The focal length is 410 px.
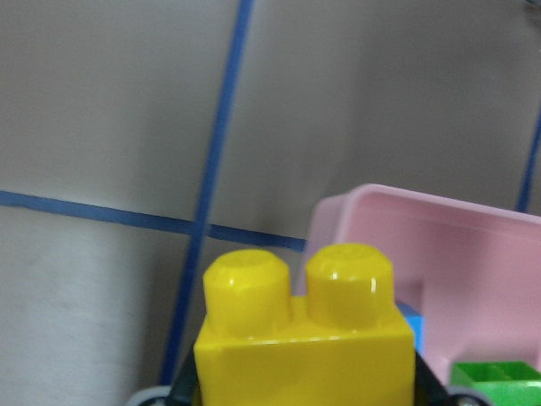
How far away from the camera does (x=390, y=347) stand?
0.372ft

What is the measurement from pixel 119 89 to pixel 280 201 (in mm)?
137

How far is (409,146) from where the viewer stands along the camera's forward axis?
1.023 feet

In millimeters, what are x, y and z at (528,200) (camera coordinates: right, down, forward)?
(204, -2, 324)

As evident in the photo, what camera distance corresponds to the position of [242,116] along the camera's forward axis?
0.973ft

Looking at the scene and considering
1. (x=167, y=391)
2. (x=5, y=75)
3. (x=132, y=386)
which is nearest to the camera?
(x=167, y=391)

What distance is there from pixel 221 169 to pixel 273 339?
7.74 inches

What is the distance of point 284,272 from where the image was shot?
0.403 feet

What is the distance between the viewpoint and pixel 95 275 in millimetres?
293

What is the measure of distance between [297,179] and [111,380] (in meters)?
0.199

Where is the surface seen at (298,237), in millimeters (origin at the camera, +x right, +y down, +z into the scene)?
(21, 26, 306)

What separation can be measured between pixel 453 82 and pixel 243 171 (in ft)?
0.569

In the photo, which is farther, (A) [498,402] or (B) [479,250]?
(B) [479,250]

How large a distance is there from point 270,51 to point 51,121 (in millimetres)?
160

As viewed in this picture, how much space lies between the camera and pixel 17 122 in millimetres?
281

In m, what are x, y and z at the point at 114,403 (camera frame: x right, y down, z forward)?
(-0.114, 0.146, 0.299)

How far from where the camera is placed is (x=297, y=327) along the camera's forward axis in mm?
119

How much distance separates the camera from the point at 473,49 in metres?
0.314

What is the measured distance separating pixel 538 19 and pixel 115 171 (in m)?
0.341

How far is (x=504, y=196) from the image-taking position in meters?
0.322

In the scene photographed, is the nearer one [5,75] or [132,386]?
[5,75]

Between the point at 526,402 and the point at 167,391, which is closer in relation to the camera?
the point at 167,391

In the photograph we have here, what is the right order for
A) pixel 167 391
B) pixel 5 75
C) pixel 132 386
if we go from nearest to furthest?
1. pixel 167 391
2. pixel 5 75
3. pixel 132 386
